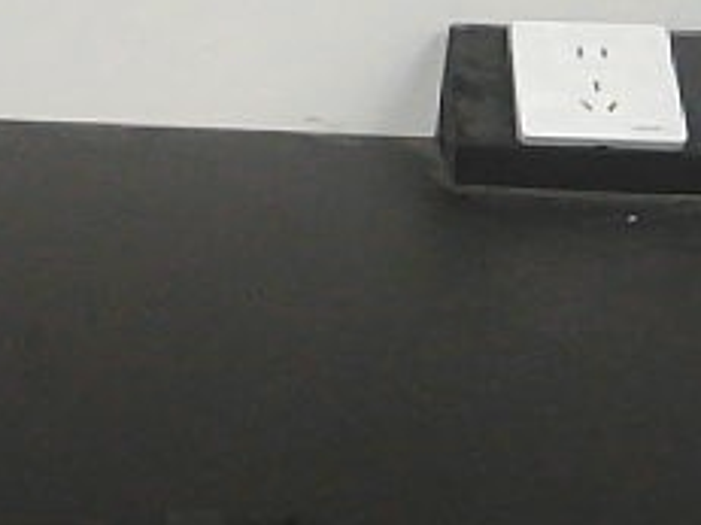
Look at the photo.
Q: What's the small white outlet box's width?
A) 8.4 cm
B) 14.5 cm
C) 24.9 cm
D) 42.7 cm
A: A
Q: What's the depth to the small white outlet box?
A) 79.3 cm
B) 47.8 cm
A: A
